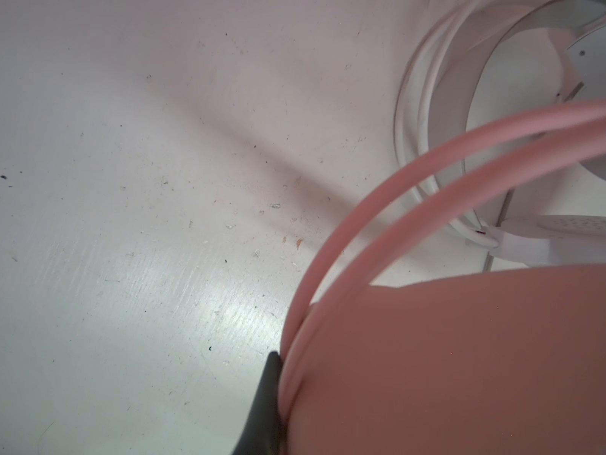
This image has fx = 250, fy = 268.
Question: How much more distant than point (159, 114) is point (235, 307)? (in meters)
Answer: Approximately 0.045m

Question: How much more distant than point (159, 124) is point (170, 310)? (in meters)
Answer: Approximately 0.030m

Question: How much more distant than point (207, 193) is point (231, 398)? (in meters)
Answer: Approximately 0.045m

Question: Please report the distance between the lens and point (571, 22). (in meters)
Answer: Approximately 0.200m

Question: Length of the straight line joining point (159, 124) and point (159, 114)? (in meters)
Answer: Approximately 0.006m

